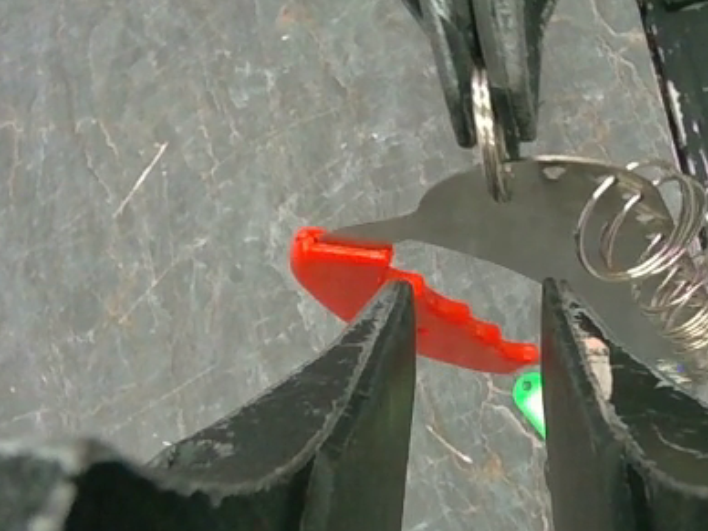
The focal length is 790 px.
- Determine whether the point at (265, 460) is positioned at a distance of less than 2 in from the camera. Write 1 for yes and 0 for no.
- 0
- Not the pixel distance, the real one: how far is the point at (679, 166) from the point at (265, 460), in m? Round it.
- Around 0.42 m.
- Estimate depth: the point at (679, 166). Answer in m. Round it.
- I'd say 0.44 m.
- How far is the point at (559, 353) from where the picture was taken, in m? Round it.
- The point at (559, 353) sits about 0.11 m away.
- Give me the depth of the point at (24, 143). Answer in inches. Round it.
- About 28 in.
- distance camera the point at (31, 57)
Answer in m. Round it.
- It's about 0.75 m away.
